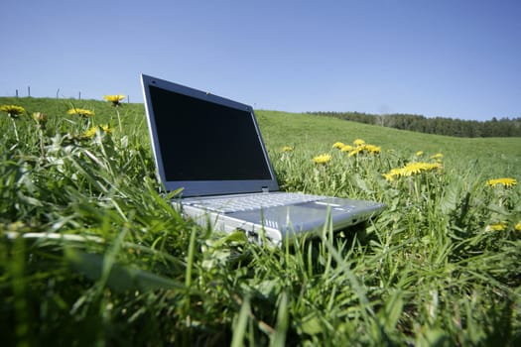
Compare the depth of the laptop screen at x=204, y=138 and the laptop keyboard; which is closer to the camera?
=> It looks like the laptop keyboard is nearer.
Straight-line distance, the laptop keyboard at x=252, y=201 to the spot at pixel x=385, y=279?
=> I get 252 mm.
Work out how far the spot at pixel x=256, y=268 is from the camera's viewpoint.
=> Depth: 367 mm.
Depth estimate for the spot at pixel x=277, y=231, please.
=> That's 349 mm.
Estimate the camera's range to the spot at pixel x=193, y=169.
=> 592 mm or so.
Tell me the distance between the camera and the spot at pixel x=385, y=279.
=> Estimated at 391 mm.
